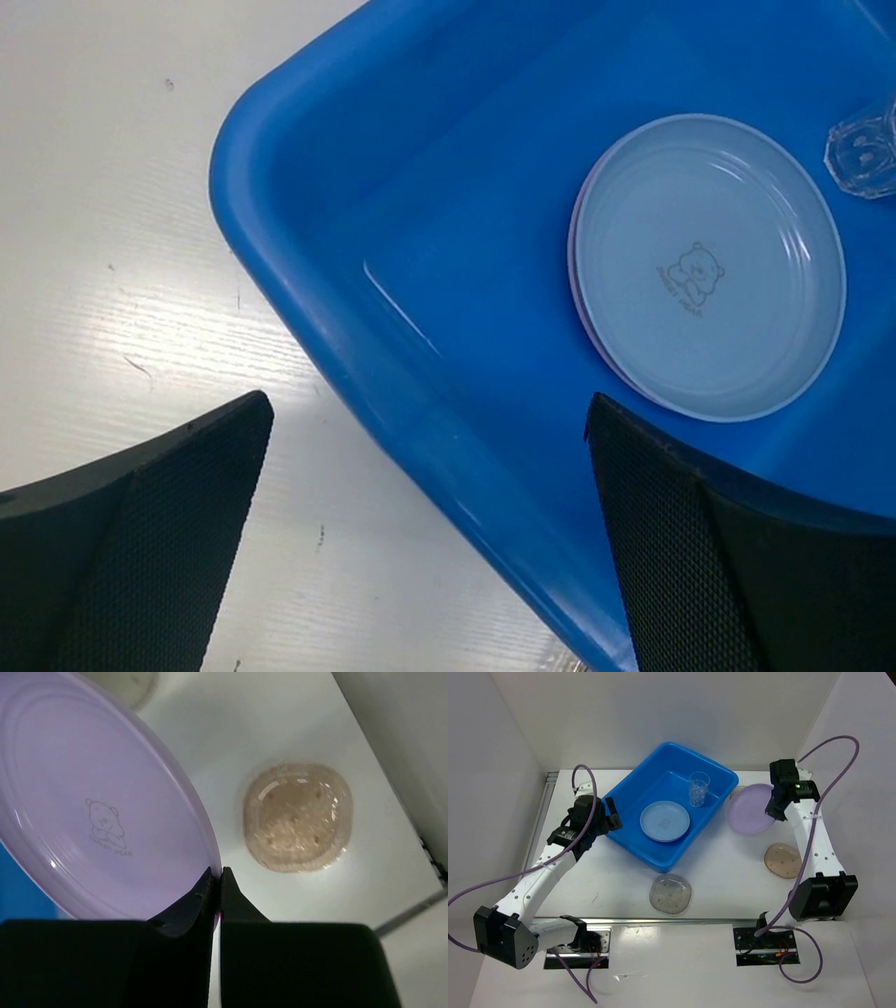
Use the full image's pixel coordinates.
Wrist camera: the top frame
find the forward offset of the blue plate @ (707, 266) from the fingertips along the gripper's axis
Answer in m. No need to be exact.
0.19 meters
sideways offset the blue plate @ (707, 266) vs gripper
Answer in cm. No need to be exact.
Right: 18 centimeters
